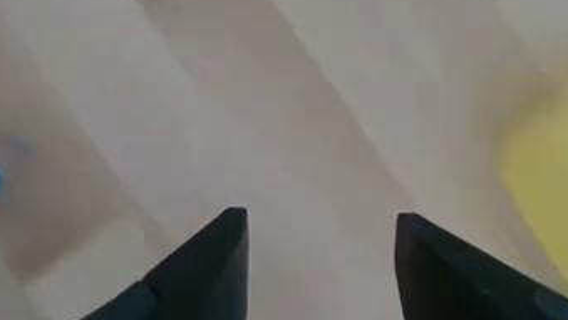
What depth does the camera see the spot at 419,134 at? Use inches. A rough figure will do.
9 inches
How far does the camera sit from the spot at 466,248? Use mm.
88 millimeters
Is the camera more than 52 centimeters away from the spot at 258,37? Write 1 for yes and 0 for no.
0
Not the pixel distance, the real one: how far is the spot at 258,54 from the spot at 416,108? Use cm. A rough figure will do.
7 centimeters
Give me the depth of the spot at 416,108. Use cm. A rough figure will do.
24 centimeters
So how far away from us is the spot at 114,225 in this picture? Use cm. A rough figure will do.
20 centimeters
